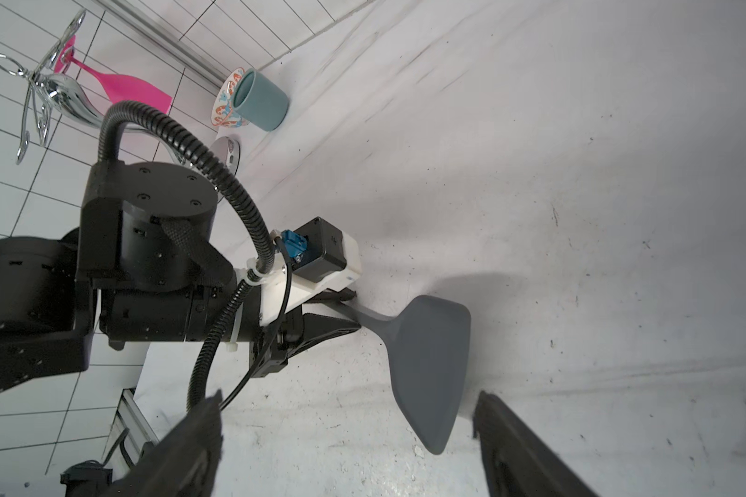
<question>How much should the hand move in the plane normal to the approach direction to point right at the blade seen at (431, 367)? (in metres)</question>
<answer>It's 0.062 m to the right and 0.101 m down in the gripper's frame.</answer>
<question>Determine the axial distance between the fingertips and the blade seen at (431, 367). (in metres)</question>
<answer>Something like 0.108 m.</answer>
